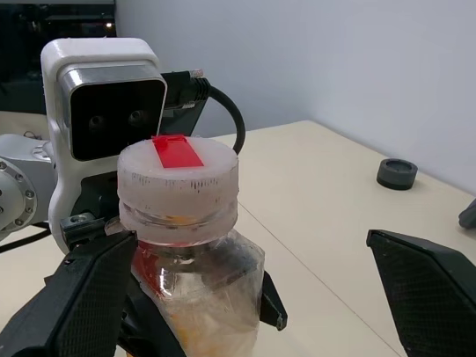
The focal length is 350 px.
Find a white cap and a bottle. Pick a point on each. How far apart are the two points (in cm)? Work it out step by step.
White cap: at (179, 181), depth: about 10.8 cm
Bottle: at (182, 267), depth: about 12.5 cm
Offset across the image: about 3.0 cm
Depth offset = 12.5 - 10.8 = 1.7 cm
Straight-line distance = sqrt(offset across the image^2 + depth offset^2) = sqrt(3.0^2 + 1.7^2) = 3.4 cm
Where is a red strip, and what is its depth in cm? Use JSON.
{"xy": [176, 153], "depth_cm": 12.3}
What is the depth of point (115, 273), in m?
0.085
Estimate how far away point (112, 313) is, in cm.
8.1
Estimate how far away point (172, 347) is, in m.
0.117
